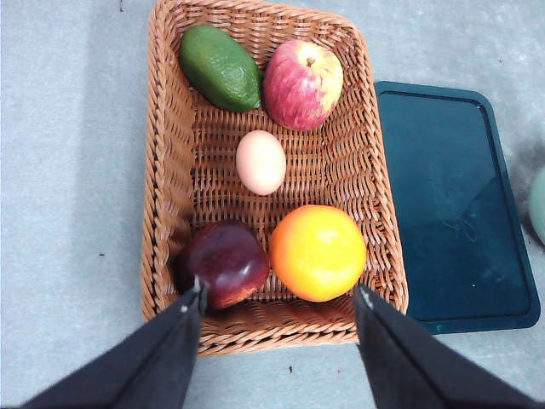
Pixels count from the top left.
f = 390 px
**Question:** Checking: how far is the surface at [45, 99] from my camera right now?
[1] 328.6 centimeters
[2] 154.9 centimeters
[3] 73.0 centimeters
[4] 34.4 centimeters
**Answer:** 4

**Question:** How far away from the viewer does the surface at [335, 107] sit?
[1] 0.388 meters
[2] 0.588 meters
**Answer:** 1

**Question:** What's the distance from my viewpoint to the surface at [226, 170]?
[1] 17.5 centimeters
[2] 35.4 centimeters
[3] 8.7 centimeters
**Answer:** 2

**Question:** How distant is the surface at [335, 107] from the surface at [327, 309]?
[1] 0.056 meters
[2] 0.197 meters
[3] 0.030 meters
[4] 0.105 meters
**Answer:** 2

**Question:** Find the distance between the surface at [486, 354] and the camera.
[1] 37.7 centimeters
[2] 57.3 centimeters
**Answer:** 1

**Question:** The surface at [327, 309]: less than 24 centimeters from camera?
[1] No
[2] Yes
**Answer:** 1

